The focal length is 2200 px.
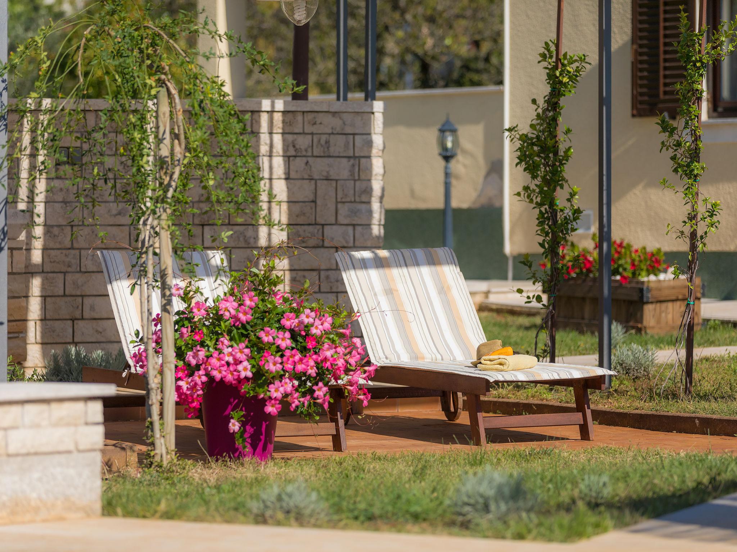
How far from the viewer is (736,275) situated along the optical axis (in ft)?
93.1

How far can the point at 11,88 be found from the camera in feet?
91.0

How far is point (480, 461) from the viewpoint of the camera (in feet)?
33.7

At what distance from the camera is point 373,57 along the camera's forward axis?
16.7 meters

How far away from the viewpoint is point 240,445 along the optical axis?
10445 millimetres

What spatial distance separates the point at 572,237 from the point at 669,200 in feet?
7.58

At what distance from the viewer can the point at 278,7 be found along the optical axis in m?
54.8

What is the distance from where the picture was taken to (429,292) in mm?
14133

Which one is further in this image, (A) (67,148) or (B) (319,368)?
(A) (67,148)

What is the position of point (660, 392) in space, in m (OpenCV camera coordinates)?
(1.90, 0.76, 14.29)

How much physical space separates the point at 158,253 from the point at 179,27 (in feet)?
3.39

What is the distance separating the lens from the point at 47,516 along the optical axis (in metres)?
7.85

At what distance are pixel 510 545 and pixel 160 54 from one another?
12.3ft

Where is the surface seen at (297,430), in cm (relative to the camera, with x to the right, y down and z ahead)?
(-38, 81, 1160)

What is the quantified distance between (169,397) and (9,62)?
1.61 metres

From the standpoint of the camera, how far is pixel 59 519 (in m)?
7.87

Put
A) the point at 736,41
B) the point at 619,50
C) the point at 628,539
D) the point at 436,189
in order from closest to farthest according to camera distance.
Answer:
the point at 628,539
the point at 736,41
the point at 619,50
the point at 436,189

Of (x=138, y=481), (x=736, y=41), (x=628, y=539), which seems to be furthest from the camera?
(x=736, y=41)

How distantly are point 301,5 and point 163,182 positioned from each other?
19.8 ft

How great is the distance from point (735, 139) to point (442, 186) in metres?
10.5

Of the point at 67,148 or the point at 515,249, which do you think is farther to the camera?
the point at 515,249

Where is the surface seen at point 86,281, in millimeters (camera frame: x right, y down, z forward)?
(-2036, 38, 15883)

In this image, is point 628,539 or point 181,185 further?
point 181,185
